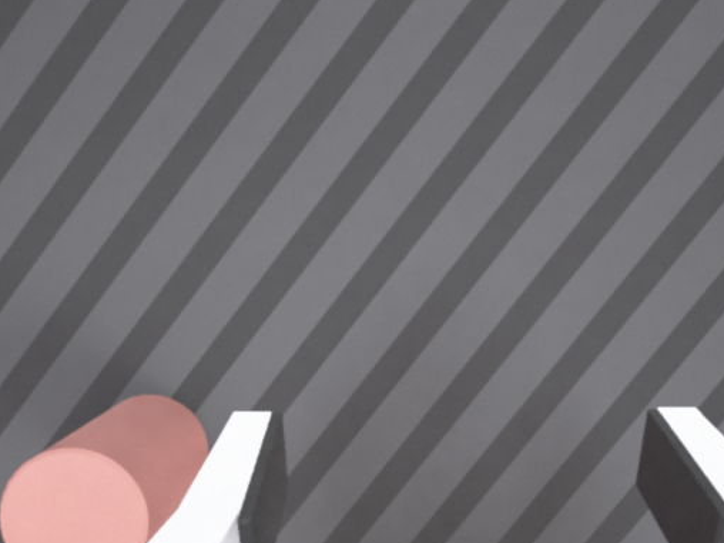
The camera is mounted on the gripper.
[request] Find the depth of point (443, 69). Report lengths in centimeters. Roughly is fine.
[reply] 22cm
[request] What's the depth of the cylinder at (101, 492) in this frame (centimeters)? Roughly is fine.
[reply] 17cm
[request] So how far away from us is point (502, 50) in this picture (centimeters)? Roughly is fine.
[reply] 22cm
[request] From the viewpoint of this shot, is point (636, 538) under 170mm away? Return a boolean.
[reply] false
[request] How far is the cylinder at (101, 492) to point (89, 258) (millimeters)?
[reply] 88mm
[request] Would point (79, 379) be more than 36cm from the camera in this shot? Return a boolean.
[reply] false
